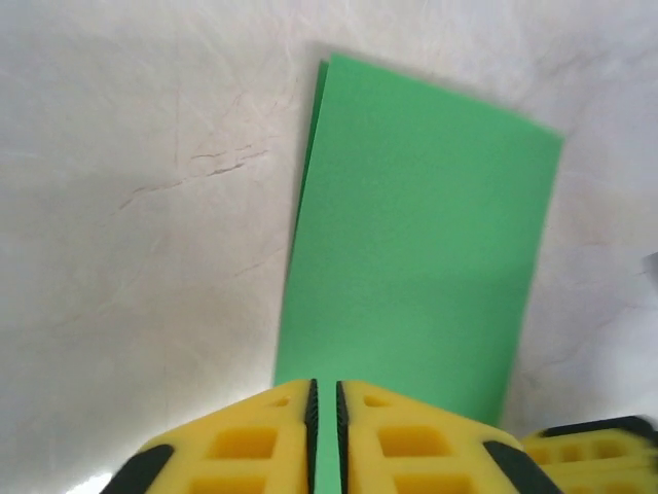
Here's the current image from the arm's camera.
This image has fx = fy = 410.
the green sheet near (x=428, y=182) position wrt fingertips	Right: 4cm, up: 3cm, forward: 7cm
